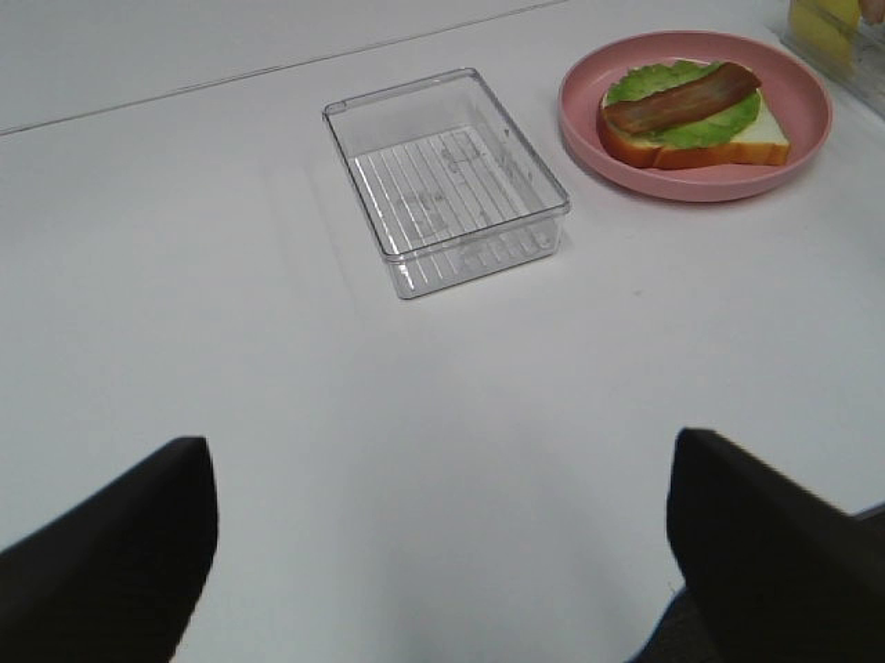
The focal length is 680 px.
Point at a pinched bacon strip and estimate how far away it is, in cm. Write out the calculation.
Location: (689, 102)
Edges: (615, 126), (755, 76)
Apparent span = sqrt((755 - 615)^2 + (126 - 76)^2) = 149 px
True span ≈ 12.3 cm
Distance = focal length * true span / apparent span = 680 * 12.3 / 149 = 56.1 cm
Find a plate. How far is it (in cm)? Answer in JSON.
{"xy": [797, 97], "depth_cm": 55.8}
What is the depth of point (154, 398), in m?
0.434
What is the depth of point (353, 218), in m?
0.532
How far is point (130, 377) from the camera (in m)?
0.446
